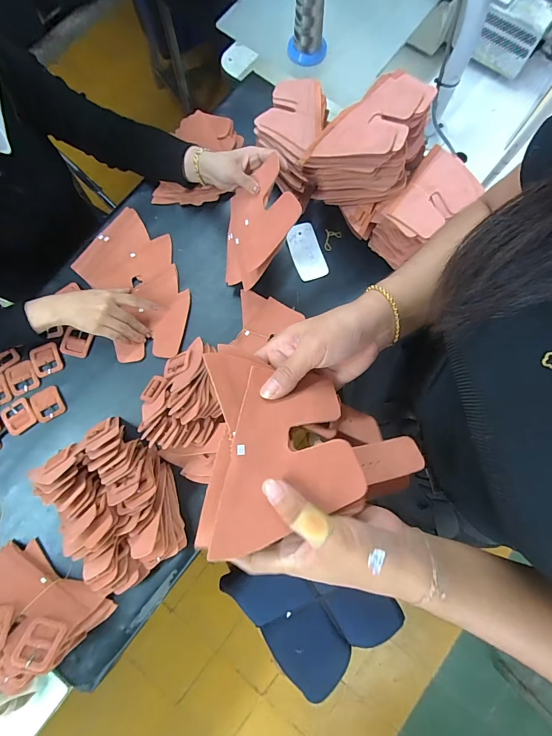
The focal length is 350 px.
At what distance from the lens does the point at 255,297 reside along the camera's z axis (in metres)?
0.60

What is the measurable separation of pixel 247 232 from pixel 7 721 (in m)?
0.77

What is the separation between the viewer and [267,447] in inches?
10.47

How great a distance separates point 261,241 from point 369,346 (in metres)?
0.28

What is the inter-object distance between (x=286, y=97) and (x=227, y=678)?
5.159 ft

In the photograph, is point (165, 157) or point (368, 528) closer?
point (368, 528)

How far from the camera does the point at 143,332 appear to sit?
59.0 cm

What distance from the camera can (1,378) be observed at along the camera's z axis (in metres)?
0.58

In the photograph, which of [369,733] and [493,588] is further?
[369,733]

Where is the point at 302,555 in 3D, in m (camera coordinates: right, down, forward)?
(0.019, 0.135, 0.249)

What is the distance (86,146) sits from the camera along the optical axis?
2.044ft

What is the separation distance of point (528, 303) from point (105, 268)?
2.037 feet

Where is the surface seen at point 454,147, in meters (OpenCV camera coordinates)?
(0.363, -0.448, 0.707)

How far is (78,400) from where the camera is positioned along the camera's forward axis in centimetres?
58.4

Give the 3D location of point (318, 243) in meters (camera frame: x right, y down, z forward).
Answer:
(0.077, -0.225, 0.628)

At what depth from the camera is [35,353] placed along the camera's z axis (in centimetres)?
59.0

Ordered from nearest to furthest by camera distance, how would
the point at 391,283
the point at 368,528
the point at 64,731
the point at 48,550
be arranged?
the point at 368,528 → the point at 391,283 → the point at 48,550 → the point at 64,731

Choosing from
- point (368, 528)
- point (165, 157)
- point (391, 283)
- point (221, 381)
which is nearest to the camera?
point (368, 528)

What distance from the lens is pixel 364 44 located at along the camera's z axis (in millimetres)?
738

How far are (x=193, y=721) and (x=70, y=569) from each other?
1.00m

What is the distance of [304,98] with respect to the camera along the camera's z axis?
580 millimetres

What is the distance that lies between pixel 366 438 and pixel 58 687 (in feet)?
1.90

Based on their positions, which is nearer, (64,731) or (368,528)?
(368,528)
